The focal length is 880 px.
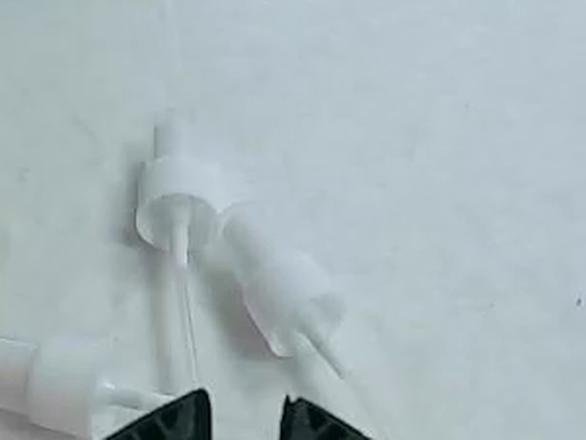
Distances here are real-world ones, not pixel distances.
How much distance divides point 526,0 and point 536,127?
75mm

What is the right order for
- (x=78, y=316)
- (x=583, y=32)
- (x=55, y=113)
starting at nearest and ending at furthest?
(x=78, y=316) → (x=55, y=113) → (x=583, y=32)

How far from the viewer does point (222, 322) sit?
0.803 feet

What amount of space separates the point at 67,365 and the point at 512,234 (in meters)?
0.146

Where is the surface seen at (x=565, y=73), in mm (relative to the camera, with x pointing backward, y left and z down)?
(-336, -101, -54)

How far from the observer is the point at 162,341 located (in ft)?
0.784

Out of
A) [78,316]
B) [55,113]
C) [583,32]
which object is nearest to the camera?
[78,316]

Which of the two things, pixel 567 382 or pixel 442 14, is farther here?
pixel 442 14

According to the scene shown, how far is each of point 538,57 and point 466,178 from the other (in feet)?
0.245

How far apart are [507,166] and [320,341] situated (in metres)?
0.108

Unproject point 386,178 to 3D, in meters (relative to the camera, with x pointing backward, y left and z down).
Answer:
(-0.290, -0.031, -0.014)

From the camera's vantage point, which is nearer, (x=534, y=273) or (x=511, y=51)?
(x=534, y=273)

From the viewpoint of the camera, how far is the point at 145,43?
12.67 inches

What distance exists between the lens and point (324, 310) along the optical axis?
0.758 ft

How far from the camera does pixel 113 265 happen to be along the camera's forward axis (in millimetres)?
254

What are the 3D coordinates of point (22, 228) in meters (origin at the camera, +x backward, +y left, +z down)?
(-0.260, 0.081, 0.003)

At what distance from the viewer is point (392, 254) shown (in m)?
0.269

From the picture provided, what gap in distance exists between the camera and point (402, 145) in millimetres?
301

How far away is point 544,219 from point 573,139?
0.138 ft

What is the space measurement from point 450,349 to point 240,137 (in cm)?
10.1

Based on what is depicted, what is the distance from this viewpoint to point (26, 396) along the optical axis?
20.7 centimetres

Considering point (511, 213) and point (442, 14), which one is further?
point (442, 14)

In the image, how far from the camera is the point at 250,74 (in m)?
0.316
